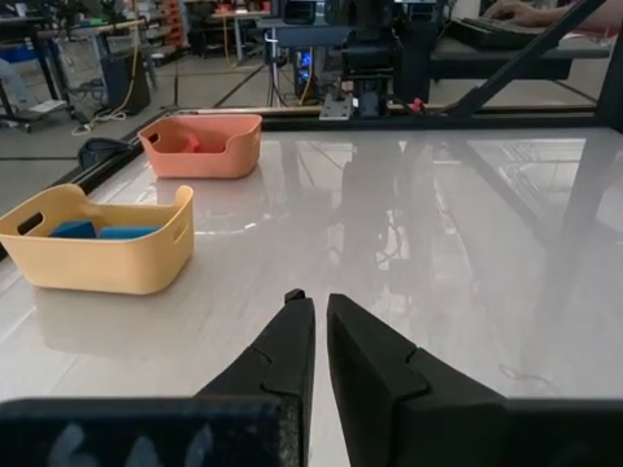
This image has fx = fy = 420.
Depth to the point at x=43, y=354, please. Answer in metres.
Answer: 0.263 m
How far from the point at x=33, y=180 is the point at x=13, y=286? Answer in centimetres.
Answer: 227.9 cm
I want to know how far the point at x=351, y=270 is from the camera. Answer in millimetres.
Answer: 324 mm
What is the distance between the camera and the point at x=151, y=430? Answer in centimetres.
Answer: 3.4 cm
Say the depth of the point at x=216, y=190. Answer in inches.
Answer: 17.4 in
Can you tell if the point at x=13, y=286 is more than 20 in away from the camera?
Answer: no
